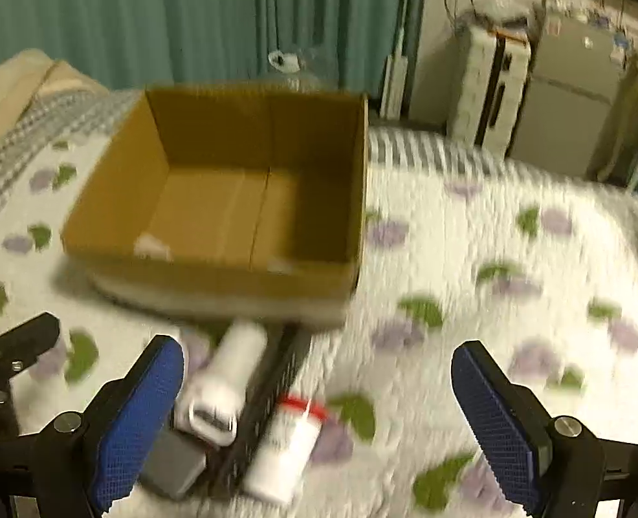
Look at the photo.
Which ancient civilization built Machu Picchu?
The Inca
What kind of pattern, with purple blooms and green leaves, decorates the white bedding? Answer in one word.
Floral
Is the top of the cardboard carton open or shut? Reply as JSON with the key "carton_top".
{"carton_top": "open"}
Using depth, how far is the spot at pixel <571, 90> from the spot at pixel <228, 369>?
~171.2 centimetres
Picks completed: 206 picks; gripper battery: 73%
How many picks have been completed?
206 picks
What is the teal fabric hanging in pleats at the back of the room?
A curtain
